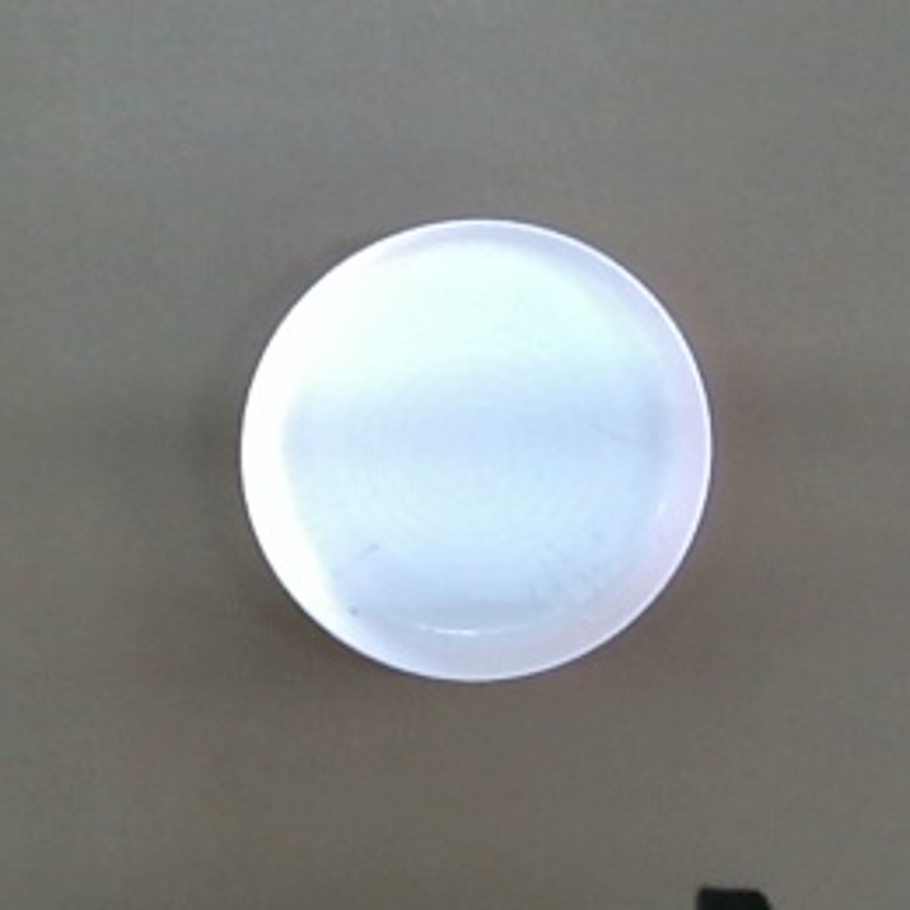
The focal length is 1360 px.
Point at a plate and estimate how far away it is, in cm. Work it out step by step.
Pixel: (477, 446)
Opposite edges: (243, 451), (708, 451)
Apparent size = 708 - 243 = 465 px
Actual size ≈ 18.4 cm
Distance = focal length * actual size / apparent size = 1360 * 18.4 / 465 = 53.8 cm
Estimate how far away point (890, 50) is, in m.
0.525
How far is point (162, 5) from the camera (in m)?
0.519
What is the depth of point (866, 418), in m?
0.551
